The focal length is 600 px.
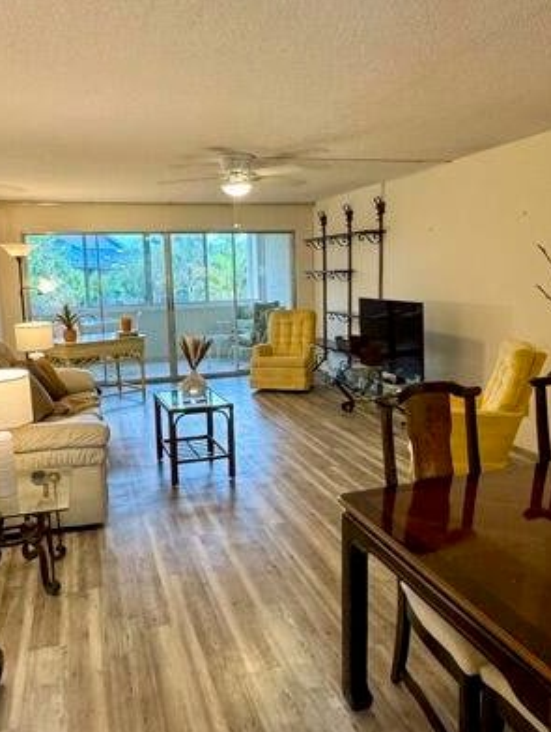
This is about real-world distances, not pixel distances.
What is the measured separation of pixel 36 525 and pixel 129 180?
13.7 feet

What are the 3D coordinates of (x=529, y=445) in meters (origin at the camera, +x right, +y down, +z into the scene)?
(2.12, 0.66, 5.01)

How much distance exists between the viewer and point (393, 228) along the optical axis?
21.7 ft

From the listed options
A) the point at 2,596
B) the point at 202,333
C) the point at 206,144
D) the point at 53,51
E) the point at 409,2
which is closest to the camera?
the point at 409,2

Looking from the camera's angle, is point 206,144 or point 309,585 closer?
point 309,585

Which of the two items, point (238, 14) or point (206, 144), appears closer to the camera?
point (238, 14)

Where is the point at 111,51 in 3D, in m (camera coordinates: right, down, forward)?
(-0.70, -1.33, 2.51)

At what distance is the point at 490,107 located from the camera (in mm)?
3586

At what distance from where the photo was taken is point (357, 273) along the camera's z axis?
24.6 ft

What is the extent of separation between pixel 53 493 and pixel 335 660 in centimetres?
158

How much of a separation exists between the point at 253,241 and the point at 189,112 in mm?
5137

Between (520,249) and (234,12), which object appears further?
(520,249)

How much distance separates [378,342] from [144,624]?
14.0ft

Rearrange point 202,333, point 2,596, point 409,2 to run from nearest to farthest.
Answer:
point 409,2 → point 2,596 → point 202,333

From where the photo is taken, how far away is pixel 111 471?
184 inches

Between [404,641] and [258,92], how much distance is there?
2695 mm

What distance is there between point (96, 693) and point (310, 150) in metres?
3.96

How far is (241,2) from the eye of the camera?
2071mm

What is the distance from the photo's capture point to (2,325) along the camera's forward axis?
7.32 meters

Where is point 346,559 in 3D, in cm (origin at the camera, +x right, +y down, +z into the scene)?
(24, 66, 204)

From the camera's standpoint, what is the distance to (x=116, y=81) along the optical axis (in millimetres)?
2903

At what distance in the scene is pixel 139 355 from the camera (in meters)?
7.31

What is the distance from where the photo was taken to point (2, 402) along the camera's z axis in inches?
96.7
